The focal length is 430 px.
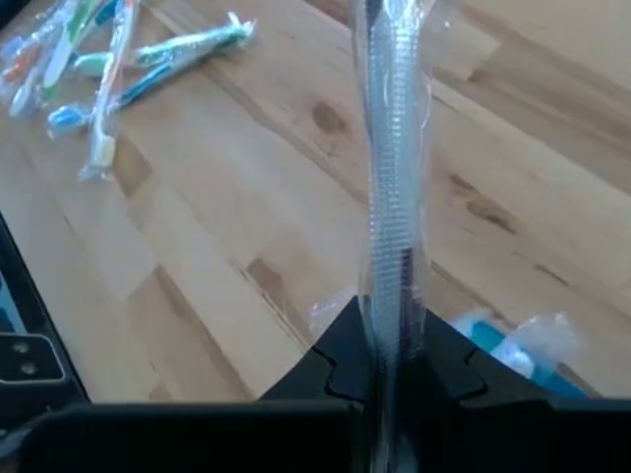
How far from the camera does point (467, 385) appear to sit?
0.060 m

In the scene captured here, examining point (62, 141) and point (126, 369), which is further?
point (62, 141)

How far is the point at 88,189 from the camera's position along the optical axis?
368mm

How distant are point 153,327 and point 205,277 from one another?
0.163ft

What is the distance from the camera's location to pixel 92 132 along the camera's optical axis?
1.252 ft

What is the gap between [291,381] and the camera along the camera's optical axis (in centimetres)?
6.3

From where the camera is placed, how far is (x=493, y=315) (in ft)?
0.700

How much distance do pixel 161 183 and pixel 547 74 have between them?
0.923 feet

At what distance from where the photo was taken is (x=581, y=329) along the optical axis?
0.196 metres

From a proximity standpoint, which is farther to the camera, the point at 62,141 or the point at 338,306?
the point at 62,141

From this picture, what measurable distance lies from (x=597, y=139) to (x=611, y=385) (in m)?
0.129

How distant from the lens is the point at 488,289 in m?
0.219

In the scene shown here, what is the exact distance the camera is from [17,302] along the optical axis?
13.73 inches

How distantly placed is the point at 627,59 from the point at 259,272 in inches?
9.95

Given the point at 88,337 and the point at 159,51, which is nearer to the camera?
the point at 88,337

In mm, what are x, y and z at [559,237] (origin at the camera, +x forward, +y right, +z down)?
(213, 128, 0)

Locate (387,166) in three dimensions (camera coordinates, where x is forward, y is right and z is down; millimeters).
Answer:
(76, 13, -13)
